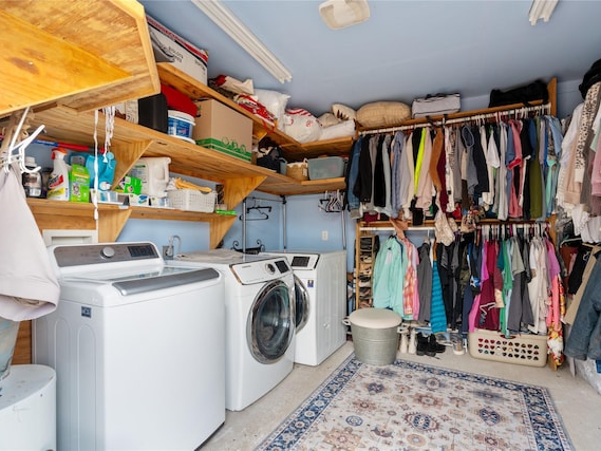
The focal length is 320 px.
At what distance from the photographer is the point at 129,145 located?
1.80 meters

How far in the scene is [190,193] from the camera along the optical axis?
6.95ft

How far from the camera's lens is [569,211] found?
2.09 m

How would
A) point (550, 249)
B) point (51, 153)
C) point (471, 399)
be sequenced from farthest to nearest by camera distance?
point (550, 249)
point (471, 399)
point (51, 153)

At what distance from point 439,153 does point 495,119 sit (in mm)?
584

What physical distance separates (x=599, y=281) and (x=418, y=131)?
5.50ft

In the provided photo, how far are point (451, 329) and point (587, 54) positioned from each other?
2317 millimetres

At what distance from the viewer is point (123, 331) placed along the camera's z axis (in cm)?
123

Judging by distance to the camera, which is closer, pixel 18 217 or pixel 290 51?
pixel 18 217

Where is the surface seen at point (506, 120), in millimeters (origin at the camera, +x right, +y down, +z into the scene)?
(1724, -874, 2605)

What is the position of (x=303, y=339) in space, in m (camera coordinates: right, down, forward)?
(0.03, 0.93, 2.58)

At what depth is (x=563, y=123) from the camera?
2366mm

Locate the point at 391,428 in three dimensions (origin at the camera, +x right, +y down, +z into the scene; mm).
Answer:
(510, 1135, 1763)

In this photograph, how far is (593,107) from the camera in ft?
5.82

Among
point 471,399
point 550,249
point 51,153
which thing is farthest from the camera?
point 550,249

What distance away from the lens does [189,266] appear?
192 cm

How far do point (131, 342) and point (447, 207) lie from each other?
2410 mm

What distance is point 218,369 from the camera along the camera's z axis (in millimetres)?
1667

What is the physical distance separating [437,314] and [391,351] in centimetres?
59

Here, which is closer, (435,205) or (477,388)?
(477,388)

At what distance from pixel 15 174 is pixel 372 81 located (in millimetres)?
2399

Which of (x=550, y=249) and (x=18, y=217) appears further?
(x=550, y=249)

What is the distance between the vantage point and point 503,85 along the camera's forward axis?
2.66m
